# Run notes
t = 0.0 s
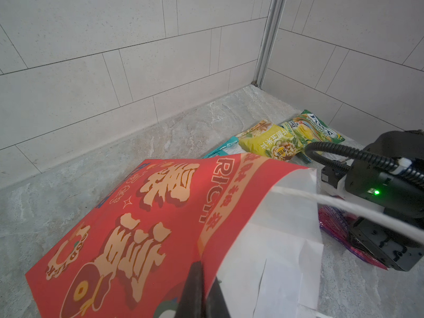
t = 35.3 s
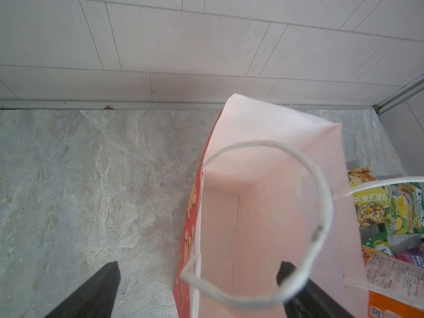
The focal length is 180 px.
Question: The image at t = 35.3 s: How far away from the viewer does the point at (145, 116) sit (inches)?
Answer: 16.8 inches

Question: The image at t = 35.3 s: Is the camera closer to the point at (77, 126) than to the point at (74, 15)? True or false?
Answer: false

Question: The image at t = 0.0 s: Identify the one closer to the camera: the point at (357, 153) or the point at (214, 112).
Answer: the point at (357, 153)

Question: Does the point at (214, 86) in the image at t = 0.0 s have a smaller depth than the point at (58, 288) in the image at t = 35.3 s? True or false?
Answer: false

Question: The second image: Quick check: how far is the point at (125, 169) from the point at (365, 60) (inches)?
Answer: 25.2 inches

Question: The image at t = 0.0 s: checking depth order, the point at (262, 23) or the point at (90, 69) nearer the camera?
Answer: the point at (90, 69)

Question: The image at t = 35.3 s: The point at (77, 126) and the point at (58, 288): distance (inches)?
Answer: 11.6 inches

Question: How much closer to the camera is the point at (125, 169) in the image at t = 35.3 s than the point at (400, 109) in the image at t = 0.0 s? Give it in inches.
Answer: 6.1 inches

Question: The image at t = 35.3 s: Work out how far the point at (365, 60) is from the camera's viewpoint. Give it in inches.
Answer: 19.0 inches

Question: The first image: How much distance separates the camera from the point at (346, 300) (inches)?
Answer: 11.3 inches

